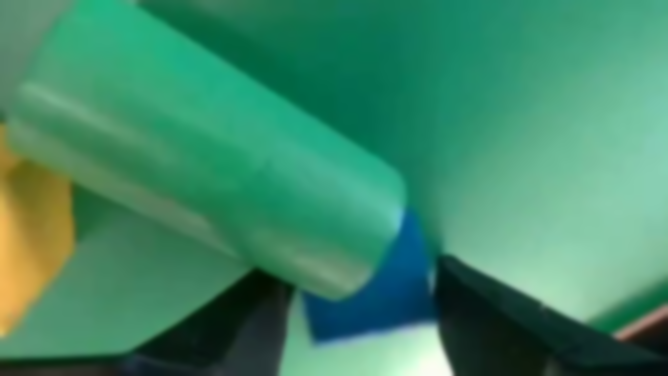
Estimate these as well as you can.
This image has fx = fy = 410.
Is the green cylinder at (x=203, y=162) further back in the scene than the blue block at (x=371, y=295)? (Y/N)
N
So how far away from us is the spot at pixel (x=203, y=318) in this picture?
2.7in
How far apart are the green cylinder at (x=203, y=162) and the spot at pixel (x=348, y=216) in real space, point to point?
1.0in
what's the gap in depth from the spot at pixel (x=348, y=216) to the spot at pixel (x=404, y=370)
2.2in
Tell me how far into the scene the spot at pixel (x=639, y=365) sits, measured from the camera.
1.7in
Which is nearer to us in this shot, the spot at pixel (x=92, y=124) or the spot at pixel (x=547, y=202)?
the spot at pixel (x=92, y=124)
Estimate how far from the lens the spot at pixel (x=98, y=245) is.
3.8in
